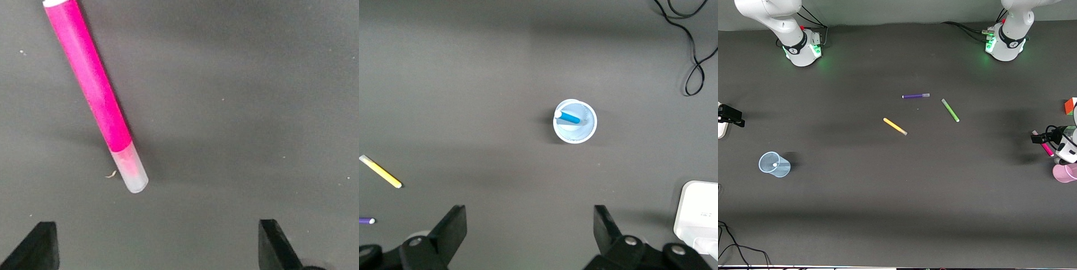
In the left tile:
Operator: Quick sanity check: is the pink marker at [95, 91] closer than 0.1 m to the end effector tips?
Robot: yep
